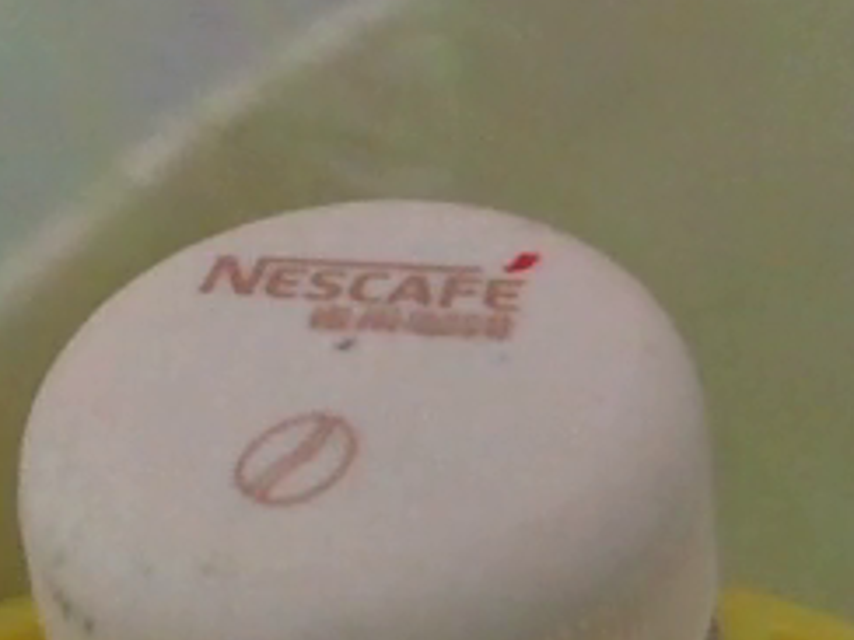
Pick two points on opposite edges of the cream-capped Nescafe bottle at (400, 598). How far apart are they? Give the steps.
Physical span ~ 3.2 cm
Edge pixels: (36, 598), (715, 598)
Apparent span = 715 - 36 = 679 px
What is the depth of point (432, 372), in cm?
6.7
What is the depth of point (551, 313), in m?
0.07
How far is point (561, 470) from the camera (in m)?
0.06
